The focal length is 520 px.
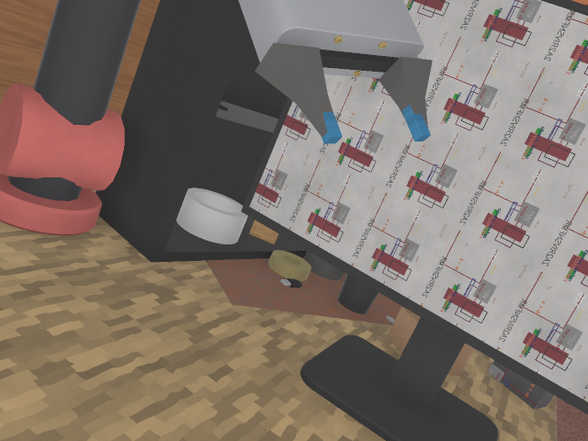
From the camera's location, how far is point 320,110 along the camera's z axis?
278 mm

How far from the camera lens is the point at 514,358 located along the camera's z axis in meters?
0.535

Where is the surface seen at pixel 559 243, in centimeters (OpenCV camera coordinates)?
(26.7, 2.4, 50.9)

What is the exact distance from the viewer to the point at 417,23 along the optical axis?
563 mm

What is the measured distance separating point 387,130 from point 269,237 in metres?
0.374

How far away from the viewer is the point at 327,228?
0.624 metres

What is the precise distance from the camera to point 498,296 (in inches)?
21.22

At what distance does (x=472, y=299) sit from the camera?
551 millimetres

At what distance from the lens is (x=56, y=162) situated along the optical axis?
0.631 m

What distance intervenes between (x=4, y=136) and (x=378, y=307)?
58.8 cm

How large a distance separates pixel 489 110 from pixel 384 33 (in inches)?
10.59

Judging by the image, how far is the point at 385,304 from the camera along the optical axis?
2.933ft

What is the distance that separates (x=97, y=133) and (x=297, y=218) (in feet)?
0.865

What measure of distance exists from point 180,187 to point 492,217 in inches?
14.73

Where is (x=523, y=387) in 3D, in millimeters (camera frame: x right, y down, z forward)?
(336, 245, 749)

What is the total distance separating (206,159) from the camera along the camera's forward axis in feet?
2.919

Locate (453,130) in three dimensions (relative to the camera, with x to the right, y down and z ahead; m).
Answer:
(0.171, -0.097, 0.551)
